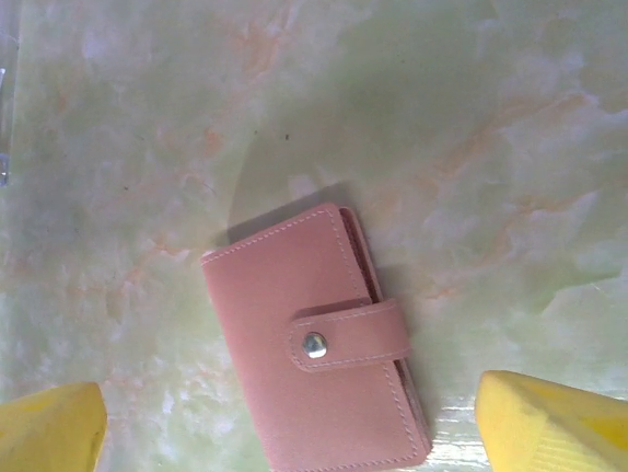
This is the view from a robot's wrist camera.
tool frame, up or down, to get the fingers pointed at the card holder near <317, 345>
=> down
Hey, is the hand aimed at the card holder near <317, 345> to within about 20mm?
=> no
